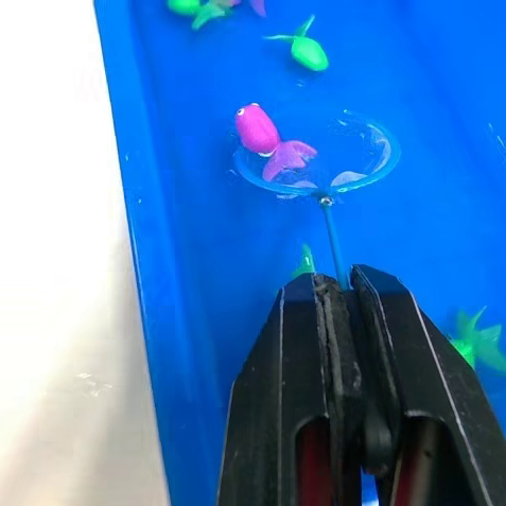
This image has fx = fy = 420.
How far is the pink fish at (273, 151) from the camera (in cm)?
18.7
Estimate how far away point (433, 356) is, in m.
0.064
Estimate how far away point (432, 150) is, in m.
0.217
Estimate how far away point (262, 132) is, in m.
0.178
